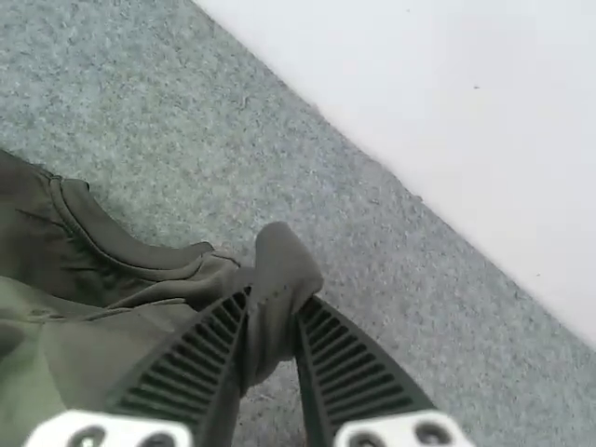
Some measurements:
1. distance camera point 550,298
Answer in millimetres. Answer in JSON.
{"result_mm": 478}
2. distance camera point 468,154
Answer in millimetres. Answer in JSON.
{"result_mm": 377}
3. distance camera point 536,310
Answer in millimetres. Answer in JSON.
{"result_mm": 484}
4. distance camera point 98,132
Answer in millimetres. Answer in JSON.
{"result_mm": 310}
5. distance camera point 291,50
Answer in millimetres. Answer in JSON.
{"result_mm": 373}
